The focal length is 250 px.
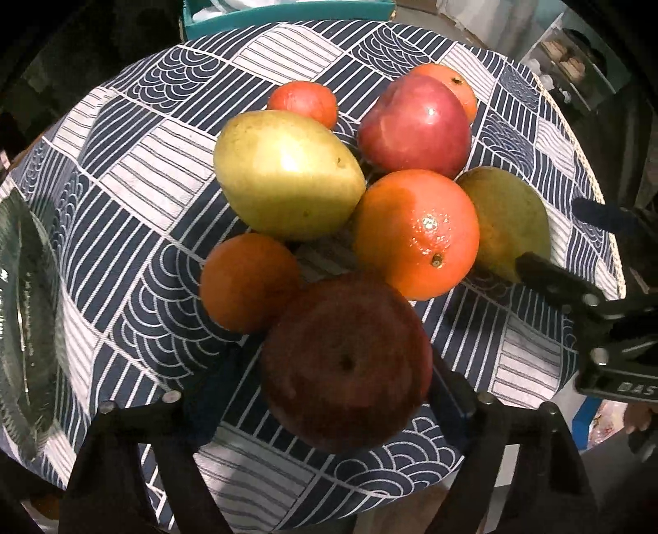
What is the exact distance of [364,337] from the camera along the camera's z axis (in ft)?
0.251

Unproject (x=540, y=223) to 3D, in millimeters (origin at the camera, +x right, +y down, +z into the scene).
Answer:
(120, -30, 102)

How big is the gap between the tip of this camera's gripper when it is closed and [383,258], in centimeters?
5.5

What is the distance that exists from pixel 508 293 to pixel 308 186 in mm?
164

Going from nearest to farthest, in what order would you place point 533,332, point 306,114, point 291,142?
point 291,142
point 306,114
point 533,332

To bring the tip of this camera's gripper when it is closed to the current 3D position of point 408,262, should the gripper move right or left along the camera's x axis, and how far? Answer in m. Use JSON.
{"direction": "right", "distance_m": 0.034}

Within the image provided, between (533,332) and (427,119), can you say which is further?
(533,332)

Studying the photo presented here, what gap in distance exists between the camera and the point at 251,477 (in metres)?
0.104

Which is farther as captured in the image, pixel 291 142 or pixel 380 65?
pixel 380 65

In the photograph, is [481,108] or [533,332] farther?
[481,108]

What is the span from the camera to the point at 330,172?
0.095 meters

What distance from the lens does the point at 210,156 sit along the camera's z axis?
140 millimetres

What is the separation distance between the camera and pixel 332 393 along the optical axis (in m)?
0.072

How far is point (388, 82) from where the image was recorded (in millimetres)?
173

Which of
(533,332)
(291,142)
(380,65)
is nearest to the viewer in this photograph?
(291,142)

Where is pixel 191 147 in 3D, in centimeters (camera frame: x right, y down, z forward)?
(-9.3, -8.8, 13.7)

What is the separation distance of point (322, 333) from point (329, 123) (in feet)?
0.391

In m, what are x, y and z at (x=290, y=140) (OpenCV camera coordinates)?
(-0.015, -0.054, 0.089)

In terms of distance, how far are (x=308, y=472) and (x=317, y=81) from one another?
0.898 feet

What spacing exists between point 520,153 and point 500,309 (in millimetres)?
175

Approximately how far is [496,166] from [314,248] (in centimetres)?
18.7

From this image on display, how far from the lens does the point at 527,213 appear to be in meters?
0.101

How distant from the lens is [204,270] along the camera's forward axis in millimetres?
100

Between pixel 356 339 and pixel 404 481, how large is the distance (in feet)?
0.345

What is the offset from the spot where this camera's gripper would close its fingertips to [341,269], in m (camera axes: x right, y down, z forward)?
(0.008, -0.039, 0.012)

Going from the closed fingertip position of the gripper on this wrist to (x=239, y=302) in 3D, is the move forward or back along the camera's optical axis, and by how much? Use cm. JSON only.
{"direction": "back", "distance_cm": 3.5}

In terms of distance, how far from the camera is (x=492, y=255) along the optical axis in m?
0.119
